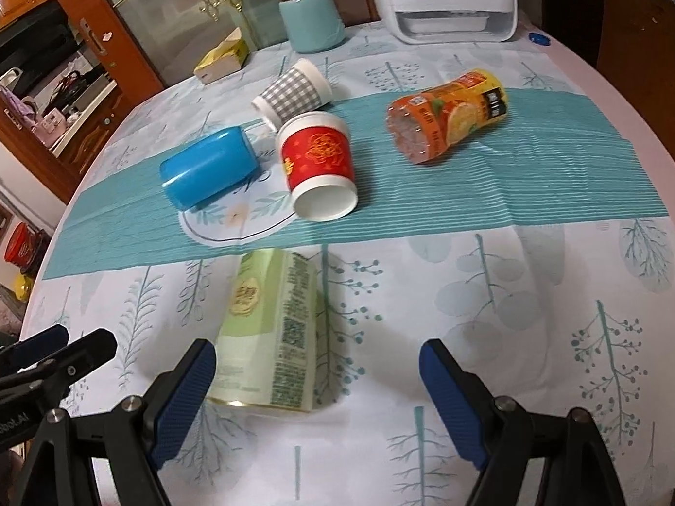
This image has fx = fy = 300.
true width of the red paper cup at 315,140 (millimeters) ... 55
lens-to-blue cup at 220,160 distance (millimeters) ... 281
